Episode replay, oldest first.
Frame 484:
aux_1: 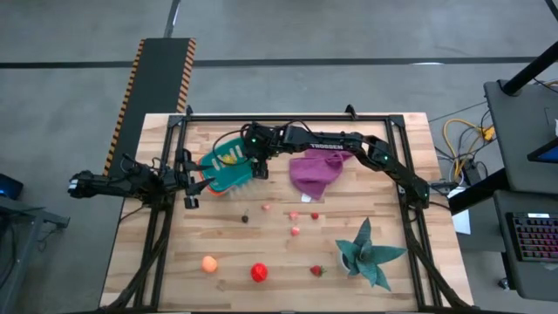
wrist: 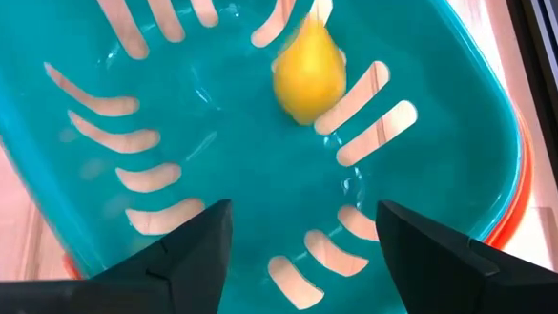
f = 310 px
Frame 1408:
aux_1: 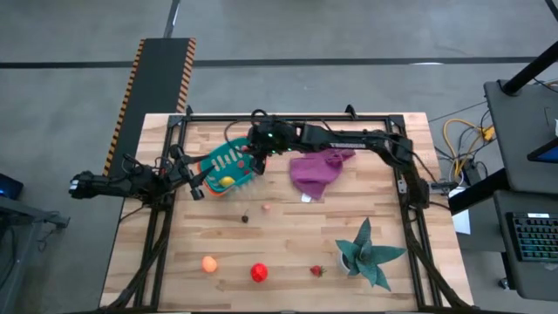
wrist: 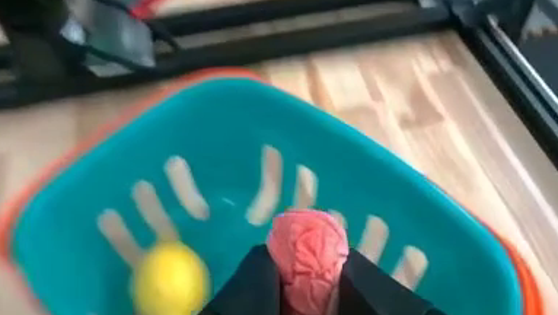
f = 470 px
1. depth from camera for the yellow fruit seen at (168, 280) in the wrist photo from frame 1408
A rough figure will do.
Estimated at 0.26 m.
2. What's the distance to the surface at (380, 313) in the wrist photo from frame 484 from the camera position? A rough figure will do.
Its depth is about 0.11 m.
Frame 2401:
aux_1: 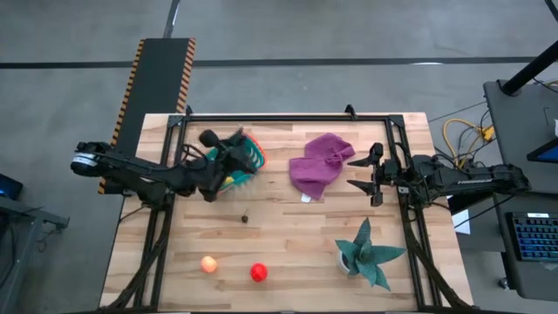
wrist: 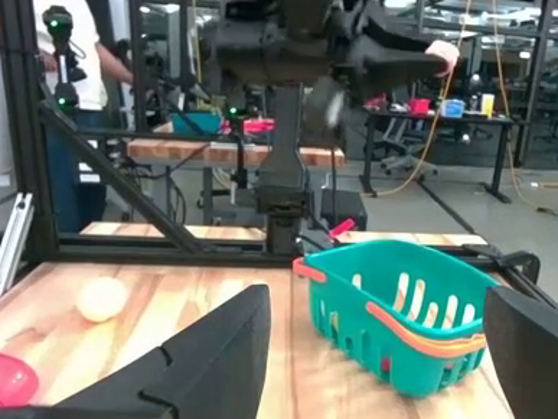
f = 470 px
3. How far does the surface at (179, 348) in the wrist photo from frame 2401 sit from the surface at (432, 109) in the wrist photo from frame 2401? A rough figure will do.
My estimate is 4.65 m.
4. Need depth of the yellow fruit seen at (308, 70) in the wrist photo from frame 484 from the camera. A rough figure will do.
Maybe 0.18 m.
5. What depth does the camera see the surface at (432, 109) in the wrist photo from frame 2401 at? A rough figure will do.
About 4.37 m from the camera.
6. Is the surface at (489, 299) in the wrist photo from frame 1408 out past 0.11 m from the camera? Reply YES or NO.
YES.
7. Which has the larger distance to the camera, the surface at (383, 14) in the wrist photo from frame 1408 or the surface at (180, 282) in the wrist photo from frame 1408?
The surface at (383, 14) in the wrist photo from frame 1408 sits farther back.
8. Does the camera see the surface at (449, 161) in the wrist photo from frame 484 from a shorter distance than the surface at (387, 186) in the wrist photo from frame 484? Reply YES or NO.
YES.
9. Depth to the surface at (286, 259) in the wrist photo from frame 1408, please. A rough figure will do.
Around 0.09 m.
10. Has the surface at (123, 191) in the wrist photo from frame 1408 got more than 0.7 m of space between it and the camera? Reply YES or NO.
NO.
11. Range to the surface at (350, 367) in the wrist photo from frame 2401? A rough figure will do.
Estimated at 0.50 m.
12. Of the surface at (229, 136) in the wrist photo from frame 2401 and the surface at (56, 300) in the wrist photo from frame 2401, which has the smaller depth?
That would be the surface at (56, 300) in the wrist photo from frame 2401.
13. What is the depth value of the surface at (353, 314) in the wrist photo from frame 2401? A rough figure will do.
The camera is 0.47 m from the surface at (353, 314) in the wrist photo from frame 2401.
